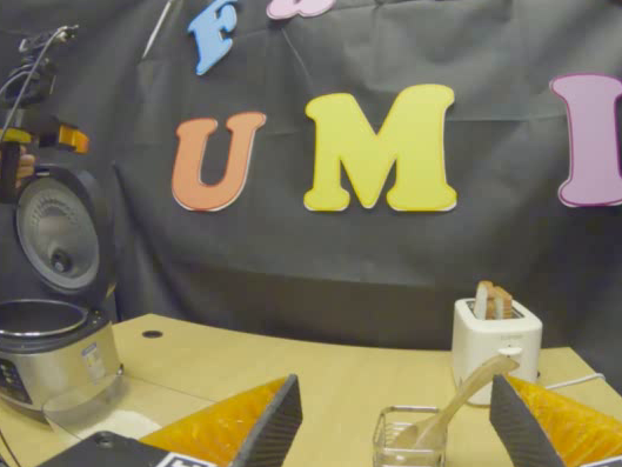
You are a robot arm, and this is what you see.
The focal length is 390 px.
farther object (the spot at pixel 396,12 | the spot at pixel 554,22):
The spot at pixel 396,12
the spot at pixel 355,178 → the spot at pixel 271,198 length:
23.0 centimetres
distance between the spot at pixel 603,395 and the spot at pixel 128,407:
78.5 centimetres
